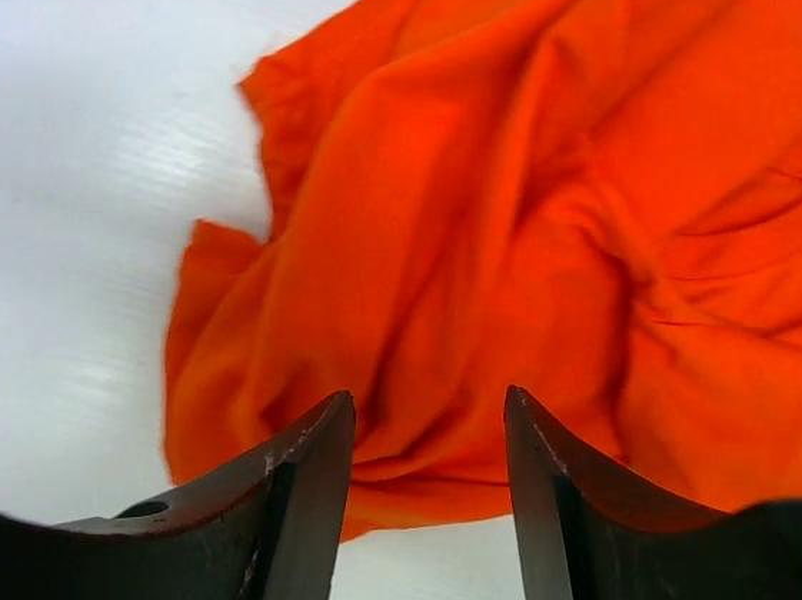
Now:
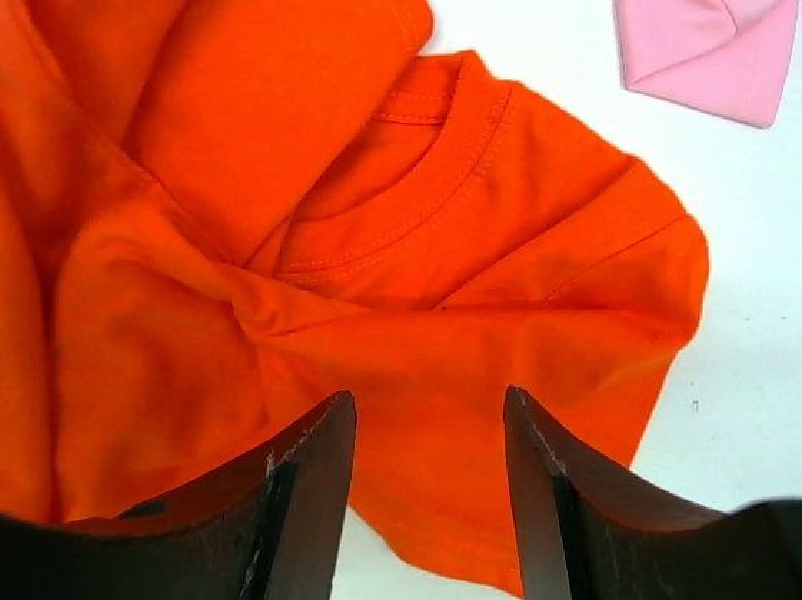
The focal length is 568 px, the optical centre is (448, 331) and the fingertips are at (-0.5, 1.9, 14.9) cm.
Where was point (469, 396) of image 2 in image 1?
[781, 427]
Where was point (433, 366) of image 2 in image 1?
[761, 390]
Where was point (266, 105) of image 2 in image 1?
[703, 131]
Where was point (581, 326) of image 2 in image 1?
out of view
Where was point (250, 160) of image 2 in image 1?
[678, 172]
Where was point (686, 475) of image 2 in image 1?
out of view
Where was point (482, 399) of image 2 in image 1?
[791, 433]
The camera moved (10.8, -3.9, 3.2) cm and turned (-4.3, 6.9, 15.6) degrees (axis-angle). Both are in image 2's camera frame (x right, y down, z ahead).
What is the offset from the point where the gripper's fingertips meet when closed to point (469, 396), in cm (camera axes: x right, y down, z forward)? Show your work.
In image 1: (781, 427)
Lens distortion: small
Without the rotation = (781, 427) rotated by (4.3, -6.9, -15.6) degrees = (701, 302)
Parallax in x = 701 - 469 = 232 px
Pixels from centre = 701 - 448 = 253 px
Depth = (focal length × move right - pixels from centre × move ahead) / parallax = (568 × 10.8 - 253 × 3.2) / 232 = (6134.4 - 809.6) / 232 = 5324.8 / 232 = 23.0 cm
Right of the camera = (x - centre x) × depth / focal length = (469 - 448) × 23.0 / 568 = 0.9 cm
Down from the camera = (y - centre y) × depth / focal length = (396 - 331) × 23.0 / 568 = 2.6 cm
From the fingertips = (right, down, depth) - fingertips = (0.9, 2.6, 23.0) - (-0.5, 1.9, 14.9) = (1.4, 0.7, 8.1) cm
Between the fingers? no
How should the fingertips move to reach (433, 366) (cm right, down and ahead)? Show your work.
In image 1: (761, 390)
Lens distortion: small
Without the rotation = (761, 390) rotated by (4.3, -6.9, -15.6) degrees = (676, 273)
Parallax in x = 676 - 433 = 243 px
Pixels from centre = 676 - 448 = 228 px
Depth = (focal length × move right - pixels from centre × move ahead) / parallax = (568 × 10.8 - 228 × 3.2) / 243 = (6134.4 - 729.6) / 243 = 5404.8 / 243 = 22.2 cm
Right of the camera = (x - centre x) × depth / focal length = (433 - 448) × 22.2 / 568 = -0.6 cm
Down from the camera = (y - centre y) × depth / focal length = (366 - 331) × 22.2 / 568 = 1.4 cm
From the fingertips = (right, down, depth) - fingertips = (-0.6, 1.4, 22.2) - (-0.5, 1.9, 14.9) = (-0.1, -0.5, 7.3) cm
Between the fingers? no
